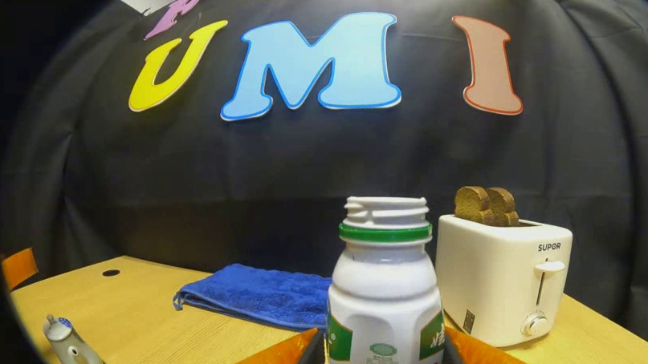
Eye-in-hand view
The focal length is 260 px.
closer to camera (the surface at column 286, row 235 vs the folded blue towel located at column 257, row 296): The folded blue towel located at column 257, row 296
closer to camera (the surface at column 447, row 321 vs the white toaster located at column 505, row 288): The white toaster located at column 505, row 288
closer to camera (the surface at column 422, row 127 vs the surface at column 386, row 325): The surface at column 386, row 325
